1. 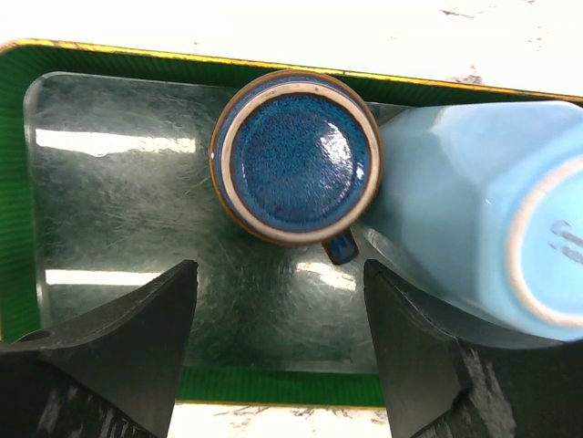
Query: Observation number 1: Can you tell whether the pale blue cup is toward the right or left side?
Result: right
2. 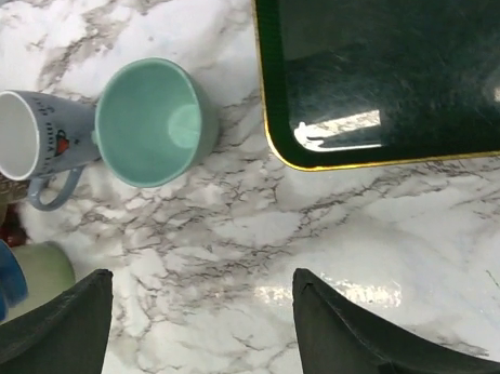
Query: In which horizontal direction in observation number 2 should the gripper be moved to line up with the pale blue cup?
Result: left
